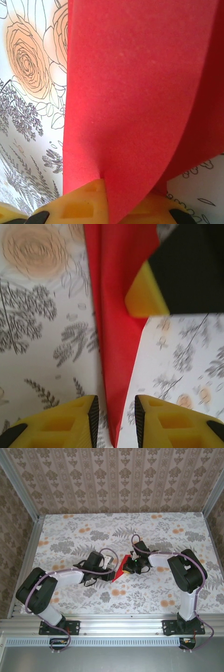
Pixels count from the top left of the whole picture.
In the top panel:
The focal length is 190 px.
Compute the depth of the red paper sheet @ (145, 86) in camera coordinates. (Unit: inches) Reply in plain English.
Somewhere near 2.1 in.
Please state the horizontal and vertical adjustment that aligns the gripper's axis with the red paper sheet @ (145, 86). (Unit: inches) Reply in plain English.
0.4 in to the right and 2.2 in up should do it.
